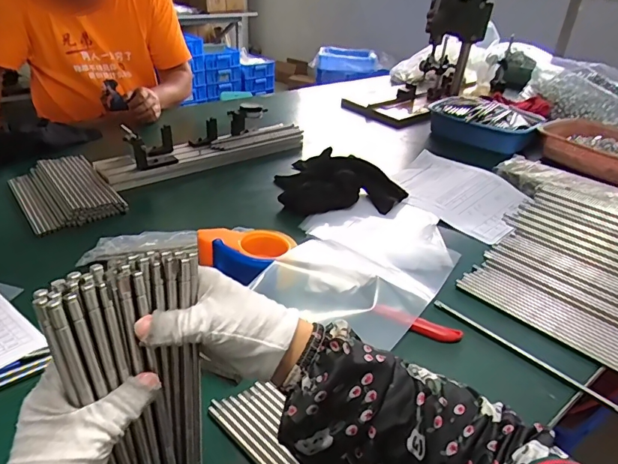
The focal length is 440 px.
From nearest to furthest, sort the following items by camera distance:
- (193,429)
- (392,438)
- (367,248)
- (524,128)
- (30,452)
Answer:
1. (30,452)
2. (392,438)
3. (193,429)
4. (367,248)
5. (524,128)

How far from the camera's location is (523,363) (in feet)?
1.782

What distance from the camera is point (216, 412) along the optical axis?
0.461m

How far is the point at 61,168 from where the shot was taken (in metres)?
0.862

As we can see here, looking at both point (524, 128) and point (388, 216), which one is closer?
point (388, 216)

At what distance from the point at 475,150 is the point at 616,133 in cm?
31.0

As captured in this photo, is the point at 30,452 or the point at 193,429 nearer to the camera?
the point at 30,452

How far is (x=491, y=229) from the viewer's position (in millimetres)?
801

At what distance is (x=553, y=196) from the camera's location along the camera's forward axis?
787mm

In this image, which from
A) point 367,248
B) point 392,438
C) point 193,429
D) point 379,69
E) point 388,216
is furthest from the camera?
point 379,69

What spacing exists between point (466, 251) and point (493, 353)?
0.218 meters

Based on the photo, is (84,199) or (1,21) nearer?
(84,199)

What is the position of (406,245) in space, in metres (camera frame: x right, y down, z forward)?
(0.164, 0.023, 0.740)

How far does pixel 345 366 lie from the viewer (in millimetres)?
303

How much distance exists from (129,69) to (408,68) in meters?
0.944

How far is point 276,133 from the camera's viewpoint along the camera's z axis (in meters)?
1.047

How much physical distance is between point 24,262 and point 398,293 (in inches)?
21.66

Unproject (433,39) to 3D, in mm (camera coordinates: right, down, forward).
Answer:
(383, -594, 1367)

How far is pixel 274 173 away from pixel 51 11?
2.471ft

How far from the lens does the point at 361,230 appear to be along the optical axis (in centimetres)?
78.0

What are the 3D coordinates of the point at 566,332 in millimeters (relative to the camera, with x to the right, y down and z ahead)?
(338, 131, 580)

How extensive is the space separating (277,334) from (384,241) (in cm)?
46.2

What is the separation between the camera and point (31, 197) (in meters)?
0.788
